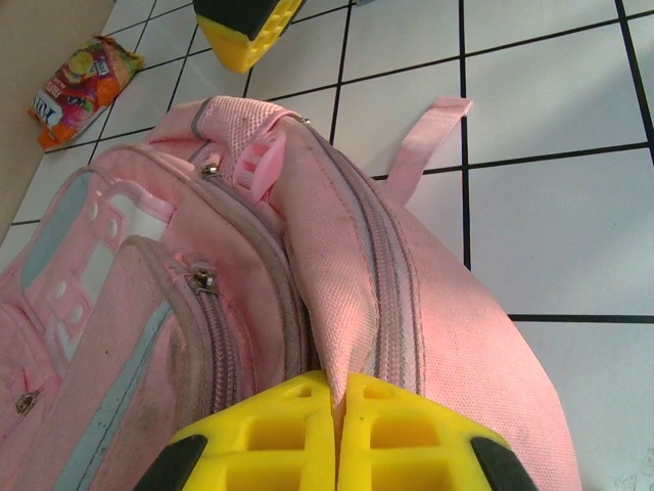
How much distance lies between the spot at (612, 429) and the spot at (139, 45), point to point?
a) 175 mm
b) 327 mm
c) 610 mm
Answer: c)
Work out how far the spot at (29, 231) is from the spot at (238, 205).
a) 394 mm
b) 713 mm
Answer: a)
Which one is less deep in the scene, the spot at (238, 205) or the spot at (29, 231)?
a) the spot at (238, 205)
b) the spot at (29, 231)
Answer: a)
